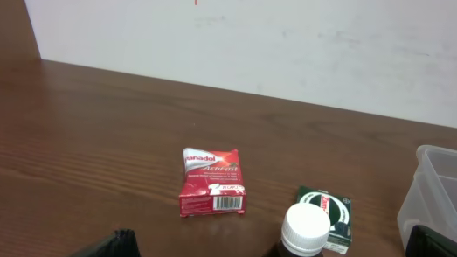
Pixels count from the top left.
Which horizontal direction should the white cap at pixel x=305, y=229 be moved so that it is in the centre of the image, not off to one side?
left
depth relative to the camera, the white cap at pixel x=305, y=229 vs the green Zam-Buk box at pixel x=335, y=204: farther or closer?
closer
In the frame, are the jaws right or left of the green Zam-Buk box at pixel x=335, y=204?
left
